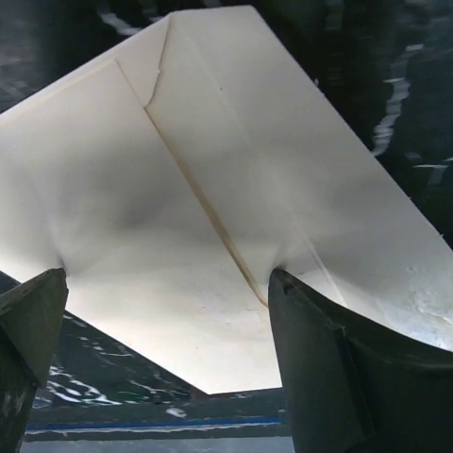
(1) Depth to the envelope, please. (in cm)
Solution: about 11.2 cm
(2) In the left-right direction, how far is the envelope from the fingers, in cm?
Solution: 0.6 cm right
